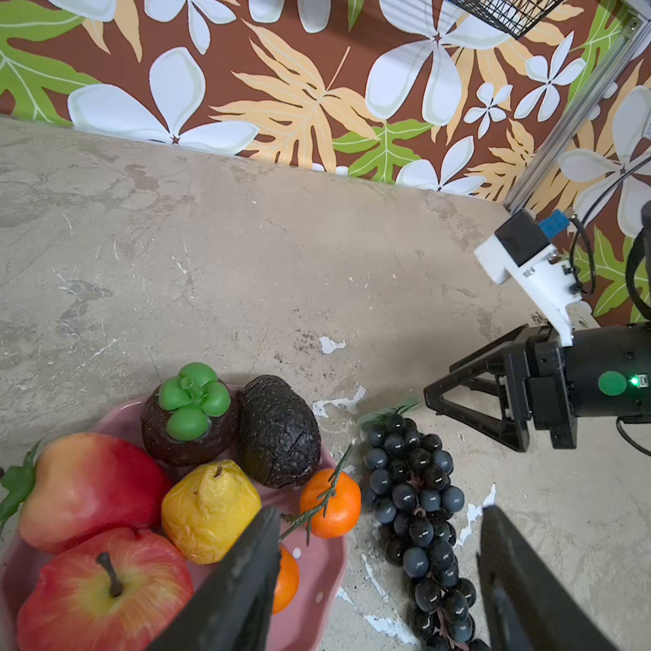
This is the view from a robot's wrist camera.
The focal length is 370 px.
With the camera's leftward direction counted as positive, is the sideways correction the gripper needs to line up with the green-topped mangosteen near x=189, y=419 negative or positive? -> positive
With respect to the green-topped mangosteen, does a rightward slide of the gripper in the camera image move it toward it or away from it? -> away from it
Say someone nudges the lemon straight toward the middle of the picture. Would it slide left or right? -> right
